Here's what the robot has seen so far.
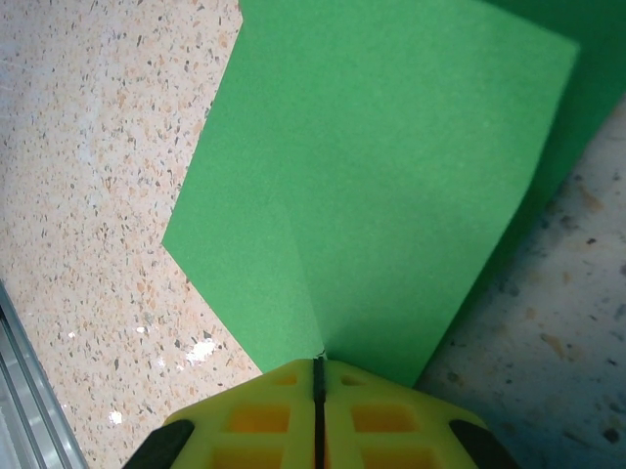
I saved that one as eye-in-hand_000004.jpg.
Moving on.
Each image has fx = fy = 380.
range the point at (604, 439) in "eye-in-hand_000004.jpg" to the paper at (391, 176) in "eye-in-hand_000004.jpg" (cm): 5.8
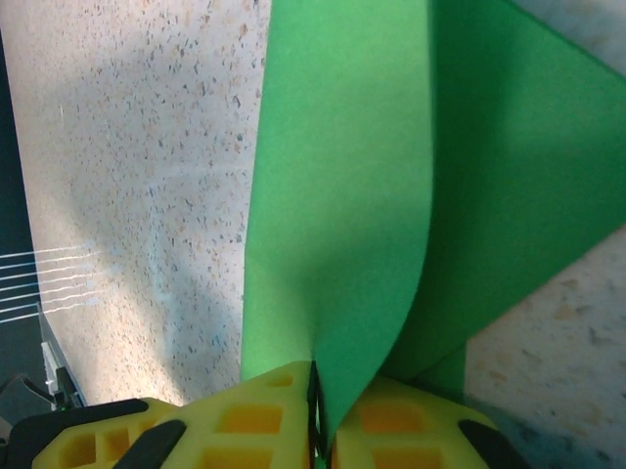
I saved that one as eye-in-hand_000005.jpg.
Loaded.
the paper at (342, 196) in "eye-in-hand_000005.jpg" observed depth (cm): 8.3
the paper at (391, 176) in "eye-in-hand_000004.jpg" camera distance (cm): 7.9
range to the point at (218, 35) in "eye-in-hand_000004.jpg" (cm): 11.8
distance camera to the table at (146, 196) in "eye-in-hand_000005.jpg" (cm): 18.4
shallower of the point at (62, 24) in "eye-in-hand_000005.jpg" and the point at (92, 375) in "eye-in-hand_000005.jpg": point at (62, 24) in "eye-in-hand_000005.jpg"
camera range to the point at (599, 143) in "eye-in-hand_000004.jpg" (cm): 6.2
